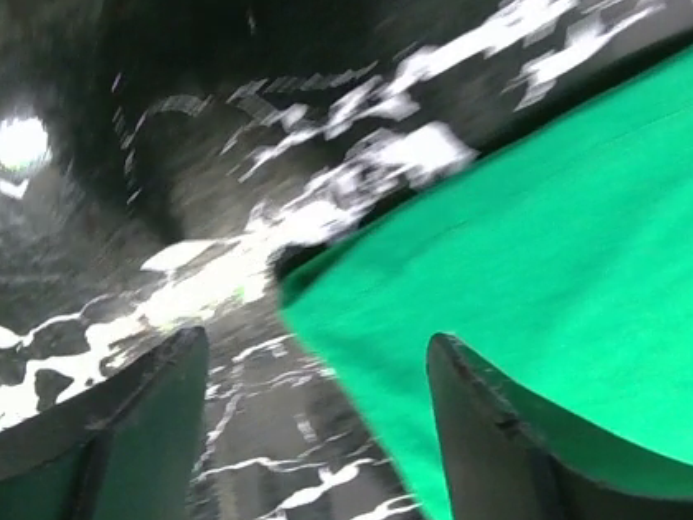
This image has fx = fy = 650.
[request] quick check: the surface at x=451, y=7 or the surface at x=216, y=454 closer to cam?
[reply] surface at x=451, y=7
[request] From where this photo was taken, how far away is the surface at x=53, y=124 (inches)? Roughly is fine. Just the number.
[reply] 5
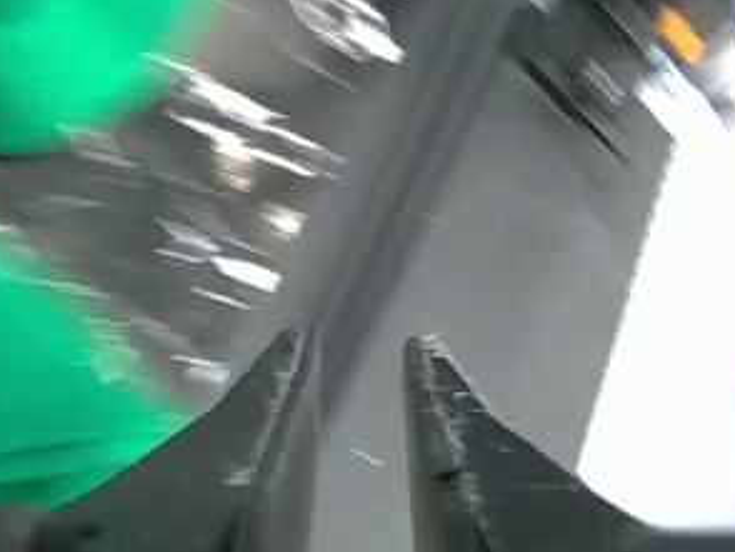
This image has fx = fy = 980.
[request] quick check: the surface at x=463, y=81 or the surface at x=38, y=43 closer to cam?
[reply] surface at x=38, y=43
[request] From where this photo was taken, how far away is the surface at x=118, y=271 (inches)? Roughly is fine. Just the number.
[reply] 11
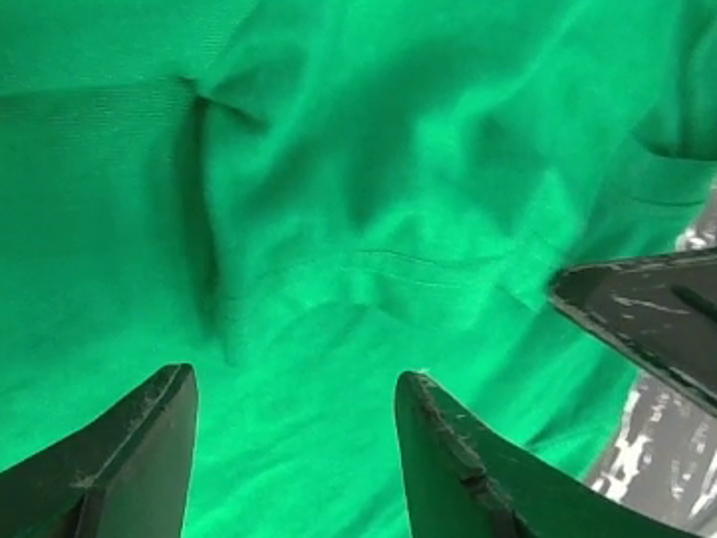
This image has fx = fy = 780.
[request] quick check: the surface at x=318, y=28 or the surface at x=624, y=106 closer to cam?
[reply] surface at x=318, y=28
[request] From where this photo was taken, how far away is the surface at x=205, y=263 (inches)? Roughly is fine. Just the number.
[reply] 7
